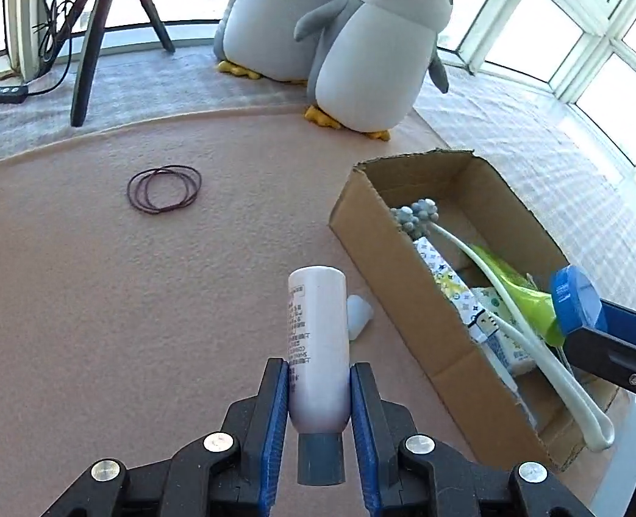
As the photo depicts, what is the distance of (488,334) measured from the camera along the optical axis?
0.670ft

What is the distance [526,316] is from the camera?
0.217m

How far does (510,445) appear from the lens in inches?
7.34

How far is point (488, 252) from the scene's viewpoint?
332 mm

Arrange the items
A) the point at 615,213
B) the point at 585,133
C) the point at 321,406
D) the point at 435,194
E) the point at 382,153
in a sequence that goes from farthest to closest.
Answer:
the point at 585,133 > the point at 615,213 > the point at 382,153 > the point at 435,194 > the point at 321,406

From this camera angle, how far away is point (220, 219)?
27.1cm

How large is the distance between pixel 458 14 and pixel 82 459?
968 mm

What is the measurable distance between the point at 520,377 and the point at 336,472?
9.23 inches

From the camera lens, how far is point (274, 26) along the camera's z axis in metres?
0.354

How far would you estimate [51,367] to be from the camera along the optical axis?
169mm

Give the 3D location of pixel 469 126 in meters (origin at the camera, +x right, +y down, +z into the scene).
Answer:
(0.241, -0.212, 0.537)

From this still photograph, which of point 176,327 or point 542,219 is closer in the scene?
point 176,327

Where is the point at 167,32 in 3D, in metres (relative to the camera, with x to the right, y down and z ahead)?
(-0.199, -0.303, 0.406)

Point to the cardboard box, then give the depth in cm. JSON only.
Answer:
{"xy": [398, 287], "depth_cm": 24.3}

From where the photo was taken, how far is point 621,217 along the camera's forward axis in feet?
2.012

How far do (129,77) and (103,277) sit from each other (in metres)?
0.272

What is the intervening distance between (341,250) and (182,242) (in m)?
0.118

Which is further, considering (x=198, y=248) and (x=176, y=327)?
(x=198, y=248)
